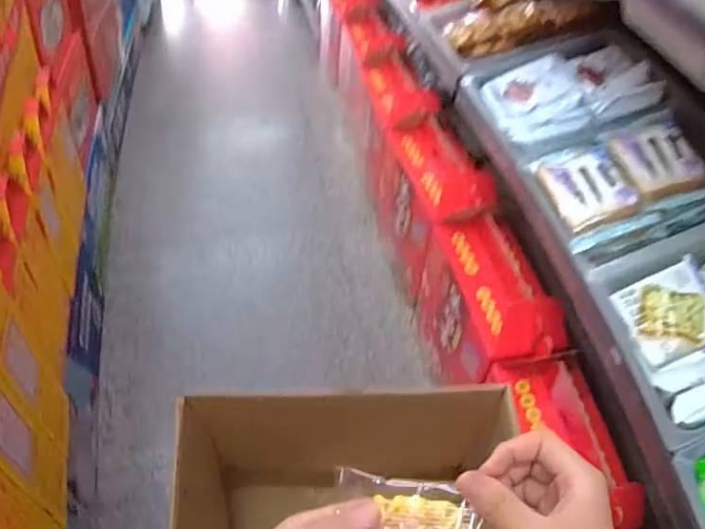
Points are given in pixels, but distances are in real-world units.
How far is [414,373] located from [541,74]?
61.6cm

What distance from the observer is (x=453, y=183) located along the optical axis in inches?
40.22

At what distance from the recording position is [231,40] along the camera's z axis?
7.891 feet

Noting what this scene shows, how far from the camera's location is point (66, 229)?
0.976 m

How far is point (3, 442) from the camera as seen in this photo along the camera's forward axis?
22.16 inches

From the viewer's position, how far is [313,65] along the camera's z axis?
2026 mm

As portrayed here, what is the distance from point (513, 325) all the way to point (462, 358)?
0.480 feet

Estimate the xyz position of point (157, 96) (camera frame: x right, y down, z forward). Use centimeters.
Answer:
(-67.5, -60.0, 191.0)

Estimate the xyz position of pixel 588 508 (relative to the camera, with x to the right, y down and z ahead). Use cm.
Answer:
(13.7, 13.7, 29.5)

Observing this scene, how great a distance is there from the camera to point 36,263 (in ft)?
2.641

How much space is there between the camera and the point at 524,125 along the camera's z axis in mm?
842

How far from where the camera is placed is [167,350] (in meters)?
1.135

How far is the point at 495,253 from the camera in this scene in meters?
0.931

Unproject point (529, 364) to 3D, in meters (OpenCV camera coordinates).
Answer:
(0.248, 0.137, 0.786)
